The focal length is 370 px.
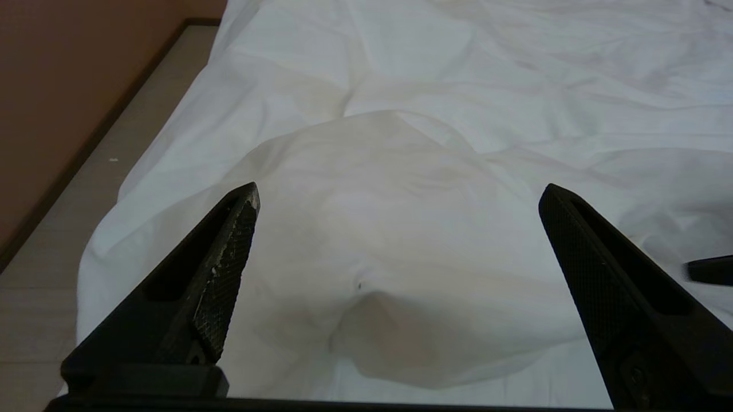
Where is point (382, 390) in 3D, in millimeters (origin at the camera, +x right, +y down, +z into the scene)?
(10, 126, 259)

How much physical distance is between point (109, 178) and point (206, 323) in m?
1.494

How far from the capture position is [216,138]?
42.7 centimetres

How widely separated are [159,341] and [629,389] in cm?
9.3

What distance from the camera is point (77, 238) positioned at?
1139mm

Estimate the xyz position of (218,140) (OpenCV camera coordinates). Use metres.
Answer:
(-0.169, -0.080, 0.424)

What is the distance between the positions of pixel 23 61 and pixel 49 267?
0.605 metres

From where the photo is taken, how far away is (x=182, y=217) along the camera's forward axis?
34.4 centimetres

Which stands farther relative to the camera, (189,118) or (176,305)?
(189,118)

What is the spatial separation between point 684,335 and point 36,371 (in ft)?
4.088

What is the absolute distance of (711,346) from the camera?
6.6 centimetres

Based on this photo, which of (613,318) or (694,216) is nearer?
(613,318)

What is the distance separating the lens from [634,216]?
367mm

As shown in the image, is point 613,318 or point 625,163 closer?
point 613,318

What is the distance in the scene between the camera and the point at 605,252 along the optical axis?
8.9cm

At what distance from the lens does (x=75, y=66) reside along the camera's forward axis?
1272mm

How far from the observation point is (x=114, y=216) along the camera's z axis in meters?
0.351

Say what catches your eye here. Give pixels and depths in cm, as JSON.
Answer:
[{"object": "narrow floor strip", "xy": [69, 240], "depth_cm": 113.5}]
